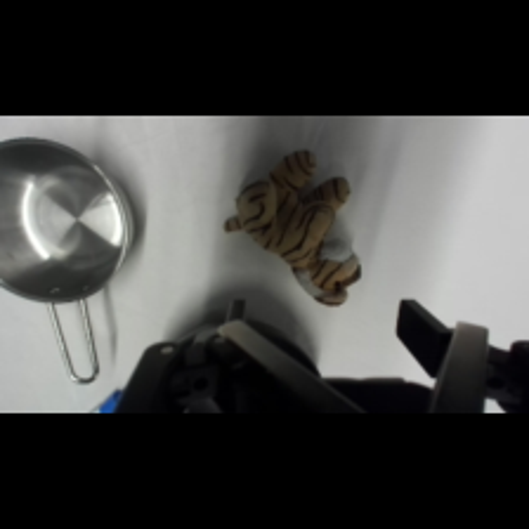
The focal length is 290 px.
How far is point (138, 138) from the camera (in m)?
0.266
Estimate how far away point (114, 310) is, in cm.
30.3
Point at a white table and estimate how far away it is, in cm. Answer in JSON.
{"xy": [449, 190], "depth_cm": 29.5}
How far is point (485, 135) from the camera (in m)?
0.284
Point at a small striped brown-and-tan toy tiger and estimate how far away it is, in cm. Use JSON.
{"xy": [296, 225], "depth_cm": 23.3}
